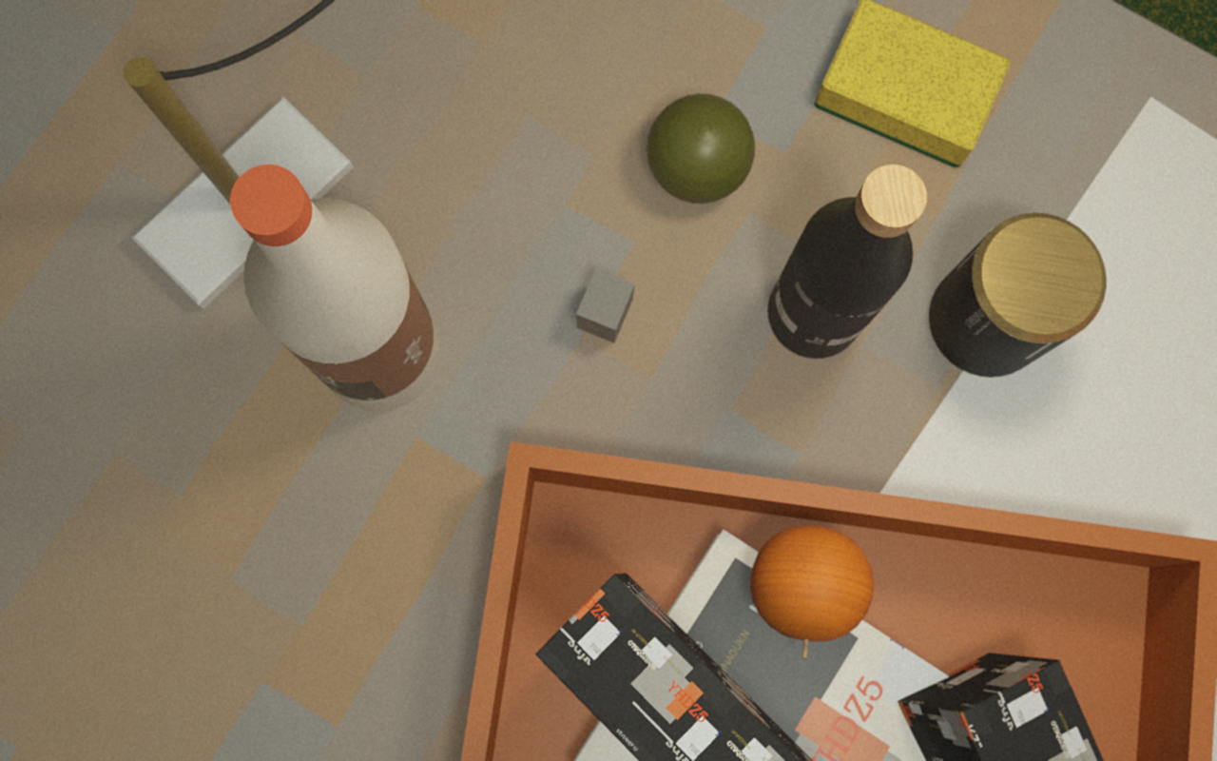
What is the depth value of the spot at <678, 482>, in cm? Number only. 76.9
distance camera the ball at <701, 148>
Report lengths in cm. Number only. 81.6
Is the camera closer to the block at <605, 305> than to the bottle at <847, 264>? Reply YES or NO. NO
